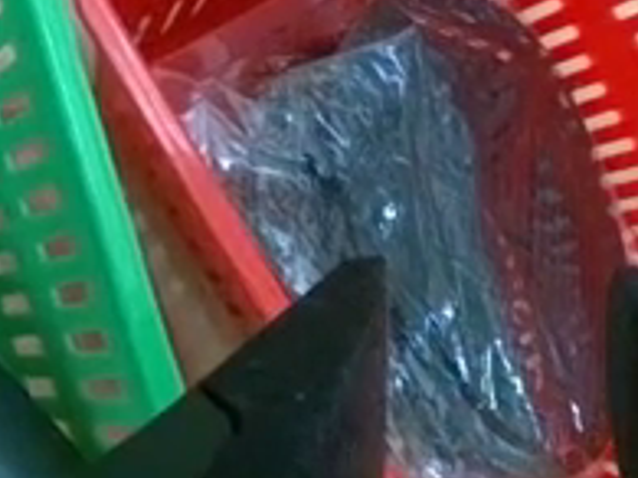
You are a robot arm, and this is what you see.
> Distance of the spot at (289, 453) from the lens? Measure in centimeters.
approx. 6.8 centimeters
> I'm checking: the spot at (492, 57) further than 10 centimeters from the camera?
yes
> Let me know the depth of the spot at (322, 446). Measure in centimeters.
approx. 7.0 centimeters
> Find the distance between the spot at (276, 266) and the camera. Measure in centimeters.
approx. 16.7 centimeters
> closer one? the spot at (541, 410) / the spot at (53, 332)
the spot at (53, 332)
> What distance is the spot at (479, 257) from the camera at? Measure in centimeters.
approx. 18.6 centimeters
